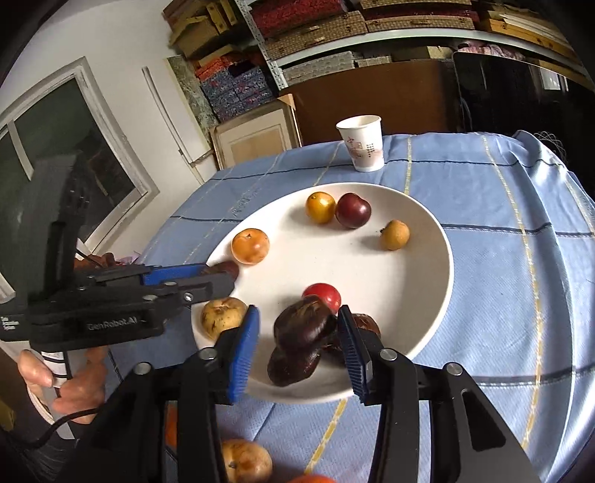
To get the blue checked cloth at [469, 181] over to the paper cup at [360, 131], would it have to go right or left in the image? Left.
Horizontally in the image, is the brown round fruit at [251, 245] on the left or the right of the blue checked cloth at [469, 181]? Left.
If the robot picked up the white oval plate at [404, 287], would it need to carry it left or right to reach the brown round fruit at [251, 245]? Left.
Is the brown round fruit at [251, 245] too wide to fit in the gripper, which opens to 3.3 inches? No.
